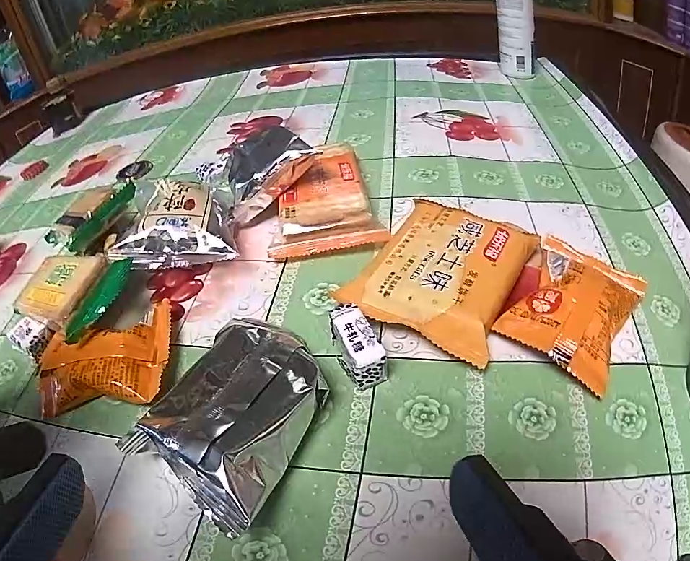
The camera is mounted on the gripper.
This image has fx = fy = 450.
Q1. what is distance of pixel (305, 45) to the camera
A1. The camera is 113.5 cm from pixel (305, 45).

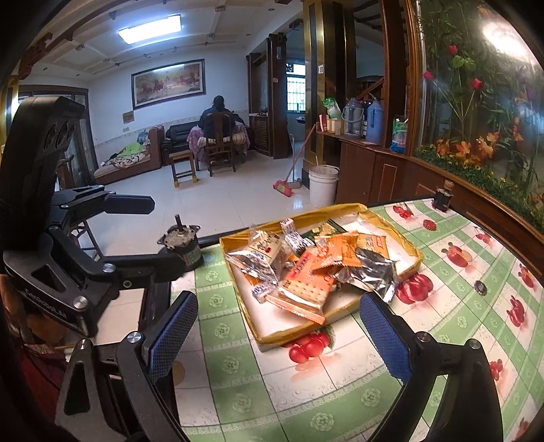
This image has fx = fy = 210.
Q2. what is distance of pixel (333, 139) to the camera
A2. The camera is 197.3 cm from pixel (333, 139).

